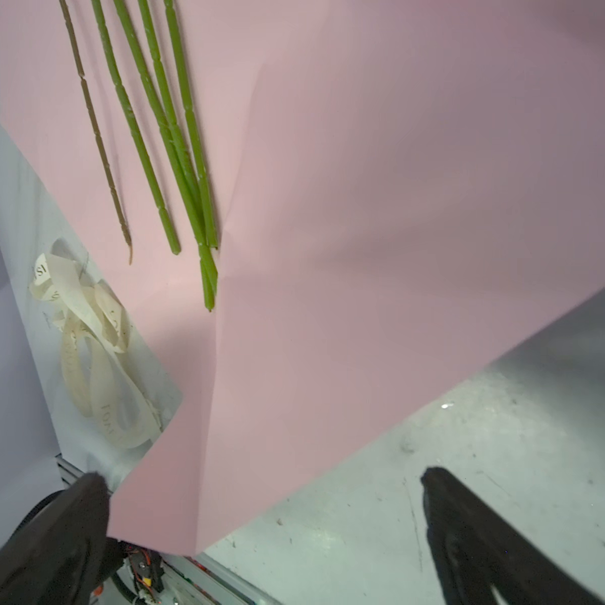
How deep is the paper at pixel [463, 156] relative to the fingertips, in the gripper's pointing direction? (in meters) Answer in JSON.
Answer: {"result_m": 0.055}
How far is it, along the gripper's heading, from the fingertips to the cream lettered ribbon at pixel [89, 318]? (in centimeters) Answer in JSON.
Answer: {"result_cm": 23.5}
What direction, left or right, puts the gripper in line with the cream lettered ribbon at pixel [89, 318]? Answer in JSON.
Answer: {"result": "left"}
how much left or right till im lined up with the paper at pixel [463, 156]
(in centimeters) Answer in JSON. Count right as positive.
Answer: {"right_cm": 6.7}
